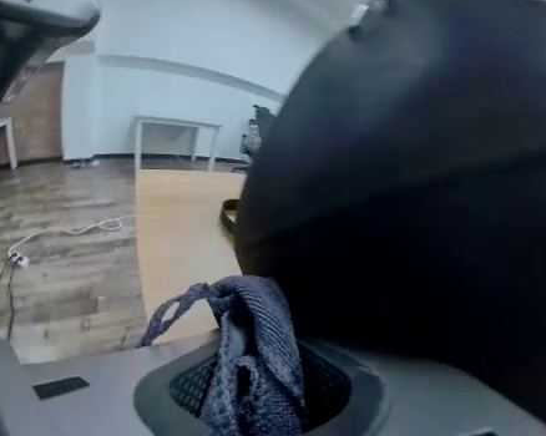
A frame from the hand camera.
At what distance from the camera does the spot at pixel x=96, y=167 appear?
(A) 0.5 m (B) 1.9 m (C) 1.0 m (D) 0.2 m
B

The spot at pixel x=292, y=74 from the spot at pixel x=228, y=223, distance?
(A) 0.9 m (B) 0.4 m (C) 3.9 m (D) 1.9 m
C

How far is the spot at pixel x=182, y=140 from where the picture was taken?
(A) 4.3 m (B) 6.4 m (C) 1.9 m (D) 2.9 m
D

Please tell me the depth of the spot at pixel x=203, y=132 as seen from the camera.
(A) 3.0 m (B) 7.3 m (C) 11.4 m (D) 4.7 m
A

